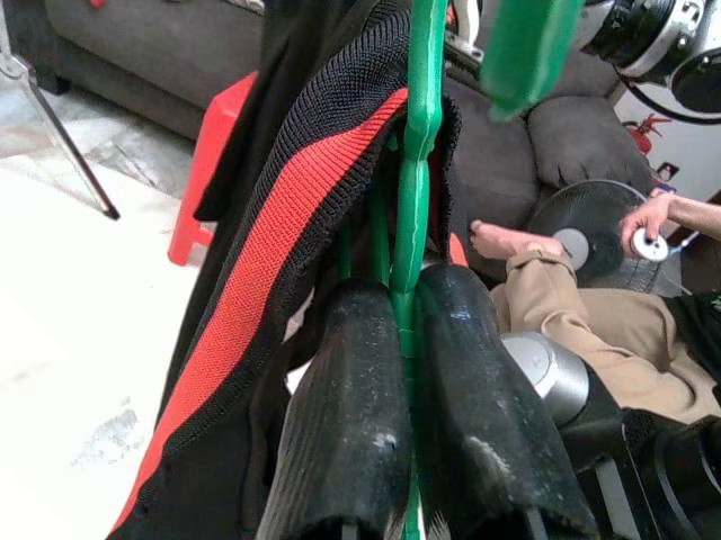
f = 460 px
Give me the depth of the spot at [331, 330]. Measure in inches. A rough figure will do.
Around 3 inches
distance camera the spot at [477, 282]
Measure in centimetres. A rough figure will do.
Around 8 centimetres
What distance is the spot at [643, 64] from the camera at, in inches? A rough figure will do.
Around 13 inches
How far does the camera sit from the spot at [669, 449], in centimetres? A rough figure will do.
Around 24 centimetres
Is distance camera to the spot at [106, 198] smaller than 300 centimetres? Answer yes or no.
Yes
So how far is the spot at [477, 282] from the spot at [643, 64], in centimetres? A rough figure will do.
Around 33 centimetres
